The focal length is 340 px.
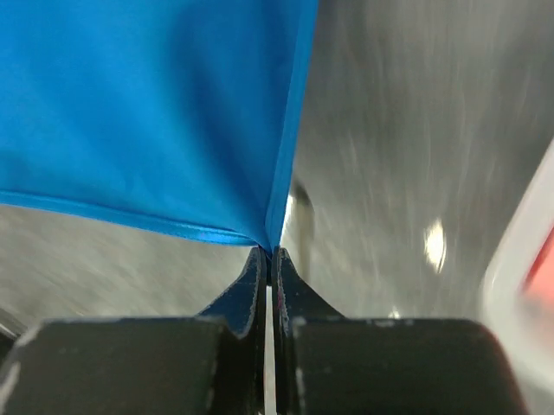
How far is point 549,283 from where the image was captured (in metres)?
0.148

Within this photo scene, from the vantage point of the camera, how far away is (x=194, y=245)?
12.77 inches

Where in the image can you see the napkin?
(157, 113)

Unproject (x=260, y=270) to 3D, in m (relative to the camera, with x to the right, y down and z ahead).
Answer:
(-0.005, 0.021, 0.114)

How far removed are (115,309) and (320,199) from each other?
26.3 centimetres

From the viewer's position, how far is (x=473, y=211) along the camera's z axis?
23.6cm

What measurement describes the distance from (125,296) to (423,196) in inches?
12.29

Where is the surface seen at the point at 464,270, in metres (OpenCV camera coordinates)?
(0.136, 0.045, 0.242)

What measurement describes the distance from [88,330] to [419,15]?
279 mm

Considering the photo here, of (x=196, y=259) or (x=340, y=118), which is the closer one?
(x=340, y=118)

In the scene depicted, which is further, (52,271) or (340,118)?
(52,271)

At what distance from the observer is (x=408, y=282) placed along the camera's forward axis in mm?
257

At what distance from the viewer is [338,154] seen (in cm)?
26.6

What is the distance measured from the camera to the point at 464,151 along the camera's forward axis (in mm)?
234

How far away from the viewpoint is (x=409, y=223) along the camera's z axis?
0.827ft

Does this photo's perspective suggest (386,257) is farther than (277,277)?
Yes

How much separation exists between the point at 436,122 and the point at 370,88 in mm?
54

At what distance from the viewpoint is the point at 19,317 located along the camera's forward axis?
0.436 metres
